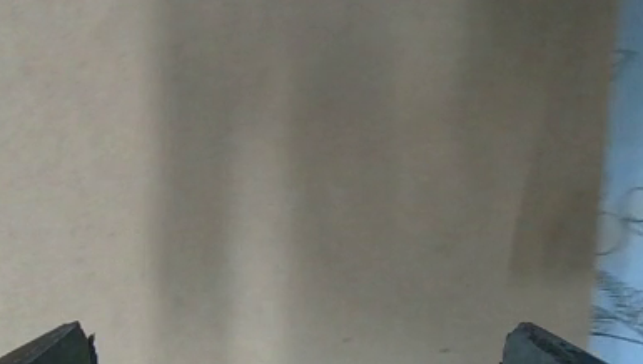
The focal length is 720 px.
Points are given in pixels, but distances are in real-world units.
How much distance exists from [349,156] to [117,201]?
7.1cm

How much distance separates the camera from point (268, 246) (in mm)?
196

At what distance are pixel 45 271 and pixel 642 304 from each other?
6.63 inches

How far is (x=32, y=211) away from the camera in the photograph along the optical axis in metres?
0.22

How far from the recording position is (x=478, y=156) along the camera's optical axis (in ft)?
0.57

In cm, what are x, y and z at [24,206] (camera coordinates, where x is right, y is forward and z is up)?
(-9.0, 21.7, -0.8)

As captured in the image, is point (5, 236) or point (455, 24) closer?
point (455, 24)

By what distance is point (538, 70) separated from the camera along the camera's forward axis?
16.7 cm

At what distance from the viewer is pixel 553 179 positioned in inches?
6.72

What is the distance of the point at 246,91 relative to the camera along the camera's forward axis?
7.42 inches

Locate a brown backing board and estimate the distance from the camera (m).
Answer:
(86,94), 0.202 m

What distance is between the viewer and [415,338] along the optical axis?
7.43 inches

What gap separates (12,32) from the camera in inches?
8.06

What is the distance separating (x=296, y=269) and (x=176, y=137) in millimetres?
48

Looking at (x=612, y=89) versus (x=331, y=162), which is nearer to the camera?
(x=612, y=89)

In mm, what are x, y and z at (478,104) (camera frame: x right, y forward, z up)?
(36, 172, 18)
